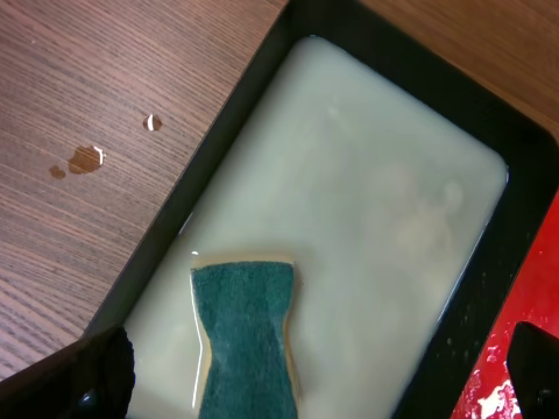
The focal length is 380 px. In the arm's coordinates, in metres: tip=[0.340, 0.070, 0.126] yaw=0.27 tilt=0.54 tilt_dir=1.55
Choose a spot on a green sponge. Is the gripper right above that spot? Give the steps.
Green sponge: at (241, 289)
Going straight down, the gripper lands at: (284, 286)
Gap right in the image ≈ -0.022 m
Gap up in the image ≈ -0.001 m
Image right, in the arm's axes = (cos(yaw), sin(yaw)) = (cos(0.27), sin(0.27)) = (0.964, 0.267)
Image up, in the arm's axes = (-sin(yaw), cos(yaw)) = (-0.267, 0.964)
Move = gap right × image right + gap up × image up = -0.022 × (0.964, 0.267) + (-0.001) × (-0.267, 0.964) = (-0.021, -0.007) m
New position = tip + move = (0.340, 0.070) + (-0.021, -0.007) = (0.319, 0.063) m
Length of the move = √((-0.021)² + (-0.007)²) = 0.022 m
Lined up (within 0.02 m)? 0.022 ≥ 0.02, so no
